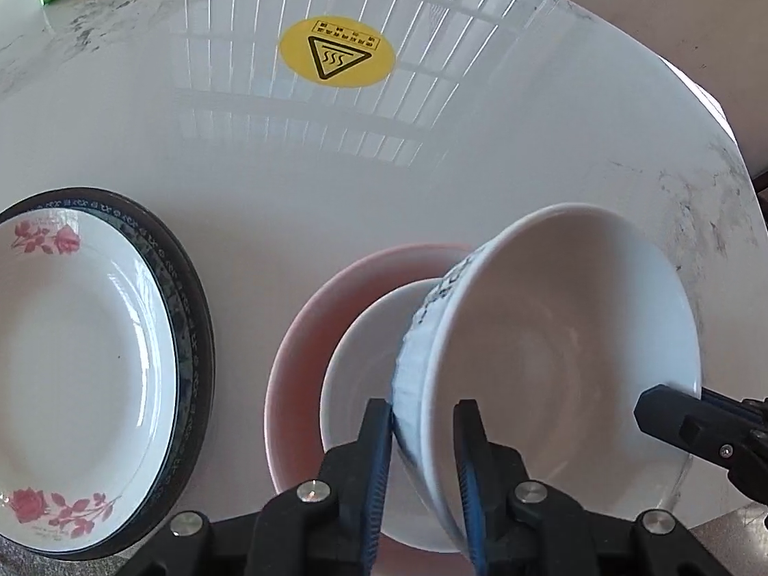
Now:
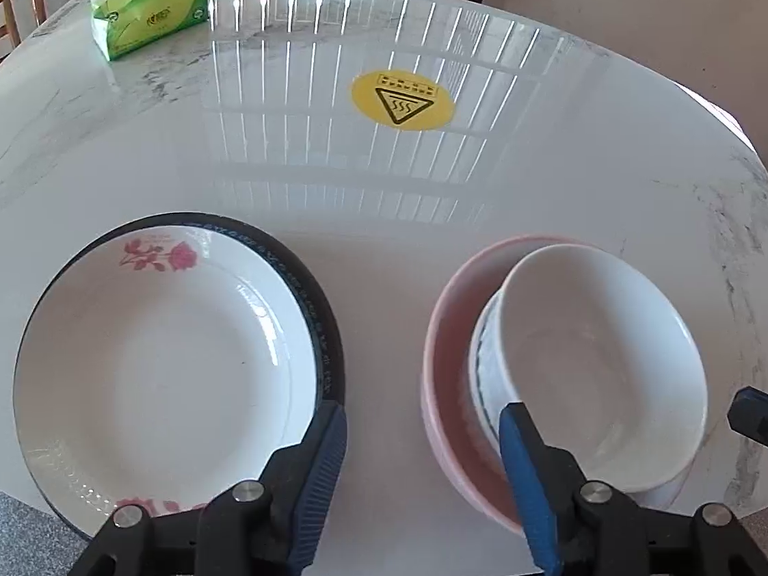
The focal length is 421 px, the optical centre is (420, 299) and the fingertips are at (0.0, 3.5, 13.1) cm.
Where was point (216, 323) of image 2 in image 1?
[94, 312]
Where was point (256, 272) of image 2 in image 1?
[127, 261]
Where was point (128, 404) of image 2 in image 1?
[21, 395]
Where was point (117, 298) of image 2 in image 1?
[11, 282]
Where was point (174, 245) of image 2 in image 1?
[59, 227]
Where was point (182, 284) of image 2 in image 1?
[66, 268]
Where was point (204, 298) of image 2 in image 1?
[84, 285]
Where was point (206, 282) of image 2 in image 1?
[86, 268]
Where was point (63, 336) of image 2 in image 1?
out of view
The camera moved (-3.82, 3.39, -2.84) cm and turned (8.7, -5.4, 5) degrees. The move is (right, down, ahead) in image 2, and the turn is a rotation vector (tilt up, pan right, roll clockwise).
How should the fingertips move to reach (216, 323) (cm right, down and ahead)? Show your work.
Same point in image 1: (94, 312)
Lens distortion: too large to triangulate
Depth ≈ 21.0 cm
Right of the camera ≈ -11.1 cm
Down from the camera ≈ 1.3 cm
From the fingertips = (right, down, depth) - fingertips = (-11.1, 1.3, 21.0) - (0.0, 3.5, 13.1) = (-11.1, -2.2, 7.9) cm
Between the fingers? no
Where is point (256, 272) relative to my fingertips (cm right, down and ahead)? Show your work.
Same point in image 1: (127, 261)
Lens distortion: noticeable, but triangulation still works here
Without the rotation = (127, 261) rotated by (-8.7, 5.4, -5) degrees = (183, 348)
Shift in y = 348 - 272 = 76 px
Pixels from centre = 348 - 299 = 49 px
Depth = (focal length * move down - pixels from centre * move ahead) / shift = (421 * 3.39 - 49 * (-2.84)) / 76 = (1427.19 - (-139.16)) / 76 = 1566.35 / 76 = 20.6 cm
Right of the camera ≈ -8.6 cm
Down from the camera ≈ -1.4 cm
From the fingertips = (right, down, depth) - fingertips = (-8.6, -1.4, 20.6) - (0.0, 3.5, 13.1) = (-8.6, -4.9, 7.5) cm
Between the fingers? no
